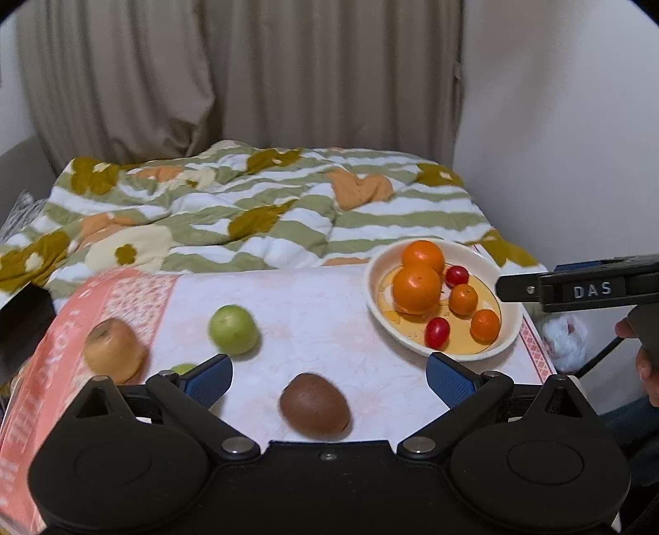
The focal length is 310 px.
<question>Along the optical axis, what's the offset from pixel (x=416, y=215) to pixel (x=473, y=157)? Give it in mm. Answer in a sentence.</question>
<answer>Seen from the camera, pixel (x=473, y=157) lies further off than pixel (x=416, y=215) by about 257 mm.</answer>
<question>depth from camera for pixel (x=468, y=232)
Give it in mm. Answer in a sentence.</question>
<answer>The distance from the camera to pixel (x=468, y=232) is 788 mm.</answer>
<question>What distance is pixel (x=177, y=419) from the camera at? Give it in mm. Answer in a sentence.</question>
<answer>Pixel (x=177, y=419) appears at a camera distance of 71 mm.</answer>
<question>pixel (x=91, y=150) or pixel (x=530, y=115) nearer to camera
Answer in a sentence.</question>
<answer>Comparing how far pixel (x=91, y=150) and pixel (x=530, y=115) are from the camera, the nearer is pixel (x=530, y=115).</answer>
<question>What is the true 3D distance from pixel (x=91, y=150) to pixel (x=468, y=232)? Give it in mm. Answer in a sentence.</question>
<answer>Pixel (x=468, y=232) lies at a distance from pixel (x=91, y=150) of about 1701 mm.</answer>
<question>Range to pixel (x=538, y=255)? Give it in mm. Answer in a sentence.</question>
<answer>From the look of it, pixel (x=538, y=255) is 806 mm from the camera.</answer>
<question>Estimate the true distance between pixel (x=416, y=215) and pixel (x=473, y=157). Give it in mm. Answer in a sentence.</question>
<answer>The 3D distance between pixel (x=416, y=215) and pixel (x=473, y=157) comes to 547 mm.</answer>
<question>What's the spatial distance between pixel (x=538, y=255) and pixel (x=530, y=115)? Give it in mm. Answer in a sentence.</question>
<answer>The estimated distance from pixel (x=530, y=115) to pixel (x=538, y=255) is 457 mm.</answer>
